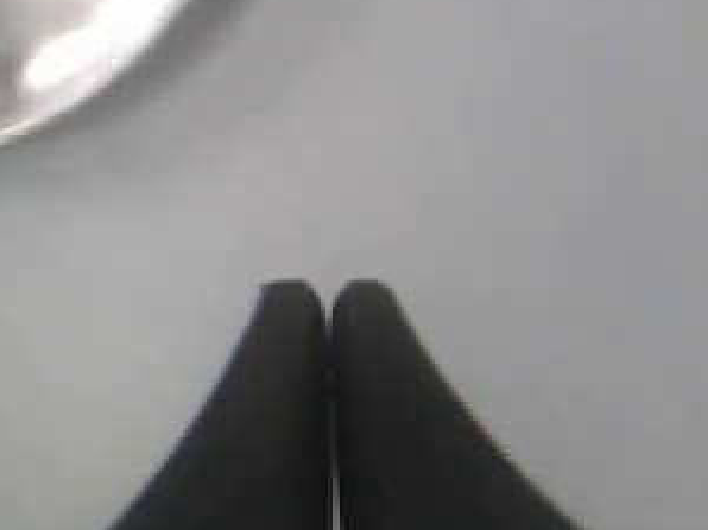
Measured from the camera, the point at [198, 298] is 31 cm away.
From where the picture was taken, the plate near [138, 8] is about 30 cm away.
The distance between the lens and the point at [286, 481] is 10 cm.
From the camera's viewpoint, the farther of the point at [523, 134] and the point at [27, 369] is the point at [27, 369].
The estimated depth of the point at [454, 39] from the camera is 28 cm.
